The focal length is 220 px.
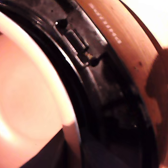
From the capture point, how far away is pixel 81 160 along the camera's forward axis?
0.110 meters

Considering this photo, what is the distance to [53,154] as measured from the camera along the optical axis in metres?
0.096

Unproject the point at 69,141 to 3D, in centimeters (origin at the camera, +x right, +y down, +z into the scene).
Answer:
(-0.7, 2.9, 10.9)

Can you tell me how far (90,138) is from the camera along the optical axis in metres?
0.113

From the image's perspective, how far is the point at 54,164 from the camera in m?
0.088

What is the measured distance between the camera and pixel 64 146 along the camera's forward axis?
4.27 inches

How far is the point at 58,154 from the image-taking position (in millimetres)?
97

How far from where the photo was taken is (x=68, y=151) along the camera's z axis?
111 mm

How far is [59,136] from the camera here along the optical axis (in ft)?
0.379

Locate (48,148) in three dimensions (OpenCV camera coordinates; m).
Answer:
(-0.017, 0.031, 0.102)

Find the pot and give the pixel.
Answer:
(5,104)
